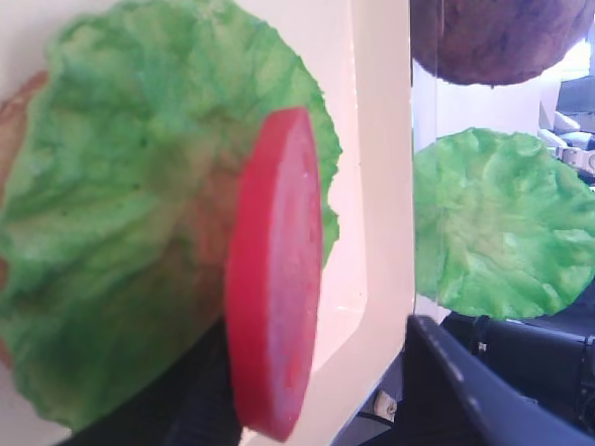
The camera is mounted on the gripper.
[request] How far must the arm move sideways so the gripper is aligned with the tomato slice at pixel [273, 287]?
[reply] 0.4 in left
